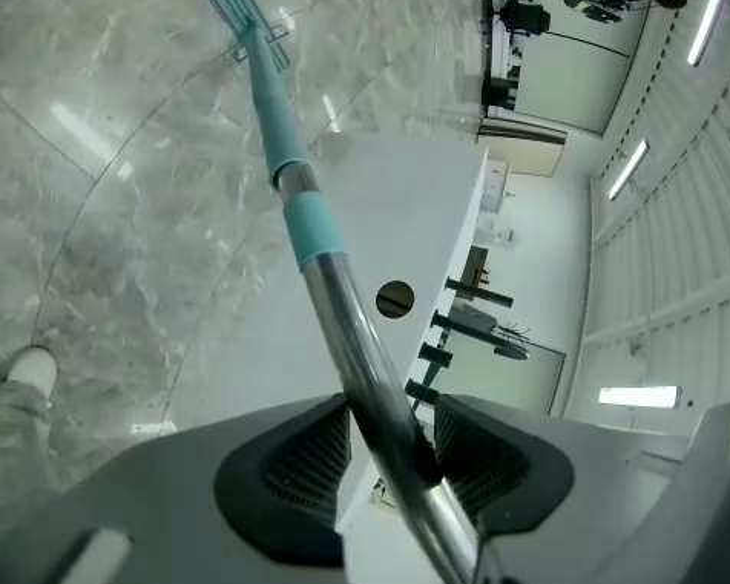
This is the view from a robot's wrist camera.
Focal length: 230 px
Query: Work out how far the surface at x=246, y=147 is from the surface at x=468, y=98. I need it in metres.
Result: About 3.50m, straight-line.
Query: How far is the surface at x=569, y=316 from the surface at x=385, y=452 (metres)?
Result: approx 4.61m
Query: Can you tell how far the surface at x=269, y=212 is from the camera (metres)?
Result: Close to 0.71m.
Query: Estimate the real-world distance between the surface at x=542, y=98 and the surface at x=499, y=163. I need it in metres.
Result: 1.70m or so.
